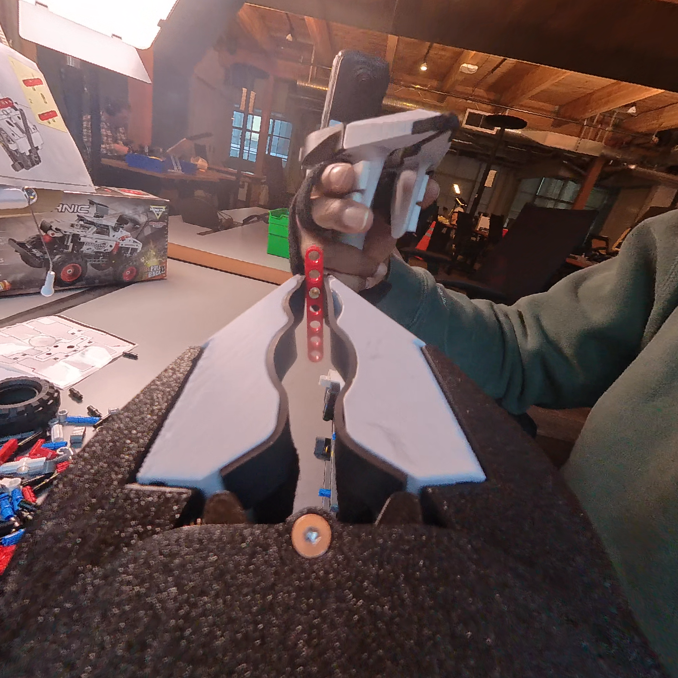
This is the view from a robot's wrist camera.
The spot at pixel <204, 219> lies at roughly forty inches from the camera.
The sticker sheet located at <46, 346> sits fourteen inches from the camera.
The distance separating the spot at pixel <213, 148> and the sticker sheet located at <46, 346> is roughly two hundred four inches.
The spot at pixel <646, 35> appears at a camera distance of one hundred twenty-two inches.
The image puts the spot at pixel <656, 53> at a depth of one hundred twenty-four inches.
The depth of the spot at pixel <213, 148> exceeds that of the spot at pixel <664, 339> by one hundred sixty-eight inches.
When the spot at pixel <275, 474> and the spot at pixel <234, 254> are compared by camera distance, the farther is the spot at pixel <234, 254>.
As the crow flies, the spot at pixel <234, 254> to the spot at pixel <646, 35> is one hundred seventy-nine inches.
